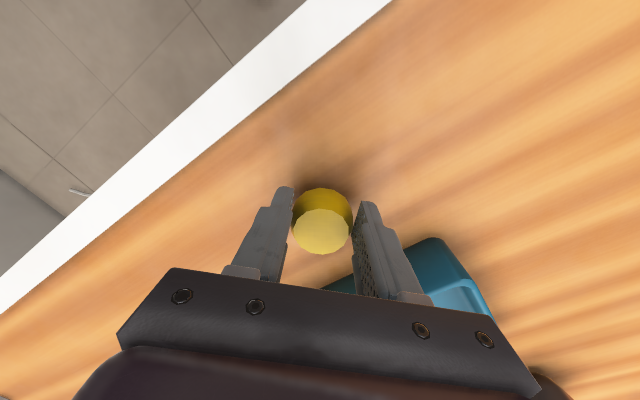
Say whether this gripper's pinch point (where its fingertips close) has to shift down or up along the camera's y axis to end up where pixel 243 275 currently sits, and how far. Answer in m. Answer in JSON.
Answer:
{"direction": "down", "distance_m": 0.017}

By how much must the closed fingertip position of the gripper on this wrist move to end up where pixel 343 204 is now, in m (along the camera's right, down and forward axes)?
(0.013, -0.005, -0.005)

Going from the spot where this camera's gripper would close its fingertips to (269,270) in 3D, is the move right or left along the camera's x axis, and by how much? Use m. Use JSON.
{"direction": "left", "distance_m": 0.021}

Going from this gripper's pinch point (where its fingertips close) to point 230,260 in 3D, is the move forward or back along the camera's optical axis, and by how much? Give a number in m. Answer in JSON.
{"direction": "forward", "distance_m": 0.053}

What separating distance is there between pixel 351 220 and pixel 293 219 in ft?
0.125

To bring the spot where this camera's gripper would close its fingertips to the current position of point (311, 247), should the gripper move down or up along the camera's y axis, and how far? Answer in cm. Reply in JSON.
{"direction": "down", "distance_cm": 2.4}

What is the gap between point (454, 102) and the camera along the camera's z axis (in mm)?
143

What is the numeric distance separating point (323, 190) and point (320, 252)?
0.042 metres

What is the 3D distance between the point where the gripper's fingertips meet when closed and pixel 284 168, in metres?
0.044

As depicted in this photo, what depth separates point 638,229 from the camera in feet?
0.594

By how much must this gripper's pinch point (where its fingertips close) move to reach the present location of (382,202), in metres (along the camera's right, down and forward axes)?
(0.046, -0.006, 0.023)

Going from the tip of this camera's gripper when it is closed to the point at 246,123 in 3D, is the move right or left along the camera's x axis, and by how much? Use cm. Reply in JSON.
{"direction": "left", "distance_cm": 5.2}

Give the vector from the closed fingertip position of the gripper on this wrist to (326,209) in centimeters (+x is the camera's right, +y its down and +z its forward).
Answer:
(0.1, -0.2, -1.4)

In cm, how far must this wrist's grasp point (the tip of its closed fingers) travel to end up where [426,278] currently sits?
8.5

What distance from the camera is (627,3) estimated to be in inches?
4.71

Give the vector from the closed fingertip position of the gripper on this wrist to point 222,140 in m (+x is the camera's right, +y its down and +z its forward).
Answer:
(-0.070, -0.049, 0.004)

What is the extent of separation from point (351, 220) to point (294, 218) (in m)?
0.037

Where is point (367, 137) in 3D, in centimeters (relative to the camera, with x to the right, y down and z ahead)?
(3.2, -4.2, 15.4)

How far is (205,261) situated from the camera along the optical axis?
0.683 ft

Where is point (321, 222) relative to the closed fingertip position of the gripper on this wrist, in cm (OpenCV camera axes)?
(-0.2, 0.6, -1.0)
